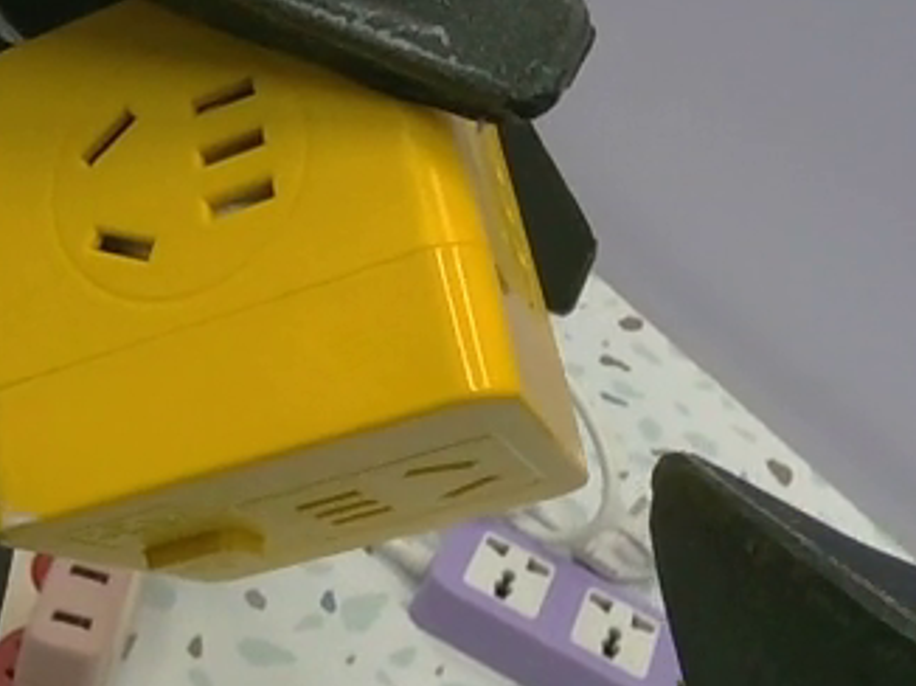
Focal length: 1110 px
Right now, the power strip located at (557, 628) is 33 cm from the gripper tips.
